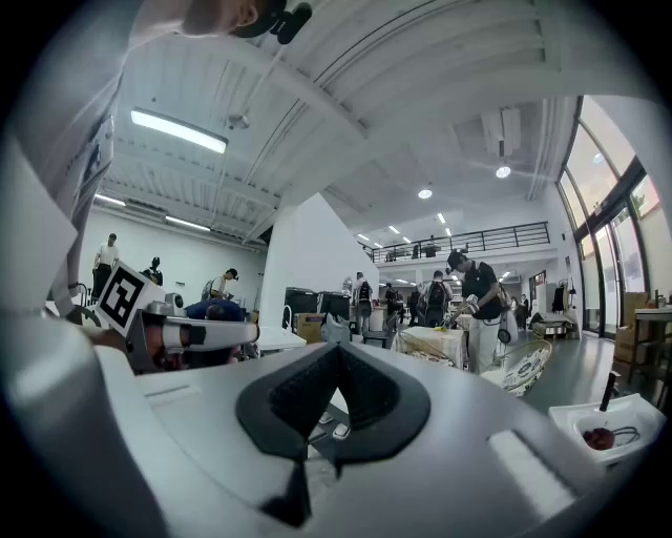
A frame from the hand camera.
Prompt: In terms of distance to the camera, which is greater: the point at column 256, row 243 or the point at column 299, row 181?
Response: The point at column 256, row 243.

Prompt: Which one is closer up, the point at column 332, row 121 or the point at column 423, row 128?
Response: The point at column 423, row 128.

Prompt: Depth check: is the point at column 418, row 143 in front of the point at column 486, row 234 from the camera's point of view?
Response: Yes.

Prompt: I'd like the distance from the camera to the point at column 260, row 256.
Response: 15.6 feet.

